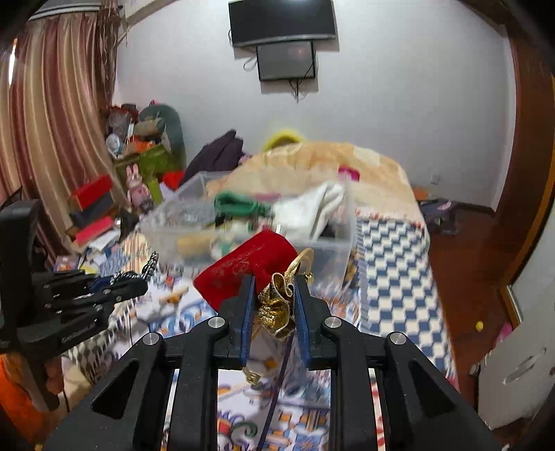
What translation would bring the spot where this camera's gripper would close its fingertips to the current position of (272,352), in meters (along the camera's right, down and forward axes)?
(0.000, 0.076, 0.046)

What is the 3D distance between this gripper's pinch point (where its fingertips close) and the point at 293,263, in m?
0.020

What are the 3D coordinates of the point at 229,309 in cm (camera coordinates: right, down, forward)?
(-1.8, 3.4, 8.8)

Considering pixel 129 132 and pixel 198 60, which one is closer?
pixel 198 60

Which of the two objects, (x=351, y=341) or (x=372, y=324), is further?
(x=372, y=324)

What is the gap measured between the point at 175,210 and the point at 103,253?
67.8cm

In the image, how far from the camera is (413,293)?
201 millimetres

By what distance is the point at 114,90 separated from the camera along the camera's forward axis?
55.06 inches

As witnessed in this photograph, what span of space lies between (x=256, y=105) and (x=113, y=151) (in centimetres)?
130.7

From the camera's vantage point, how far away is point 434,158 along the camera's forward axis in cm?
128.8

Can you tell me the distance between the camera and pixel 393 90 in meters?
1.101

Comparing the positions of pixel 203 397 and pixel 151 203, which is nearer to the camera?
pixel 203 397

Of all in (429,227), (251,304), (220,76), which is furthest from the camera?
(220,76)

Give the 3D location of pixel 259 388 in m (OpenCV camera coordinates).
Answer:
(-0.009, 0.135, 0.147)

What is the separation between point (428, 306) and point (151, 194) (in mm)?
1234

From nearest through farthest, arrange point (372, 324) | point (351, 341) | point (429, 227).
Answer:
point (351, 341)
point (372, 324)
point (429, 227)

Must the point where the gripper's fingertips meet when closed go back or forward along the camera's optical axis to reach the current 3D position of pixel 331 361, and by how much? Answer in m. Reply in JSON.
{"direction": "back", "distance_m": 0.066}

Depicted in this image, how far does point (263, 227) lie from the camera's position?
0.265 meters

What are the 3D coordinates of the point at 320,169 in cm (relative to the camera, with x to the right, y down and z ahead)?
(18.3, -22.4, 75.6)

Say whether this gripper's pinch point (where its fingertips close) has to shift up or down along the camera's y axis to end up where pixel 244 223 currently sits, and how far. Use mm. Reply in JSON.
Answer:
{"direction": "up", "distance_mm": 45}

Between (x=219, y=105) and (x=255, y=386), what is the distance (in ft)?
5.821

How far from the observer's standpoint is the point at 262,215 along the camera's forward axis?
0.274m

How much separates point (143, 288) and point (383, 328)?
244 mm

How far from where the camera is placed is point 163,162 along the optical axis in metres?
1.563

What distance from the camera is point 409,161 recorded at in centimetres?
137.8

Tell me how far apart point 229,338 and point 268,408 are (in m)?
0.122

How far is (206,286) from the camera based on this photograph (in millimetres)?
135
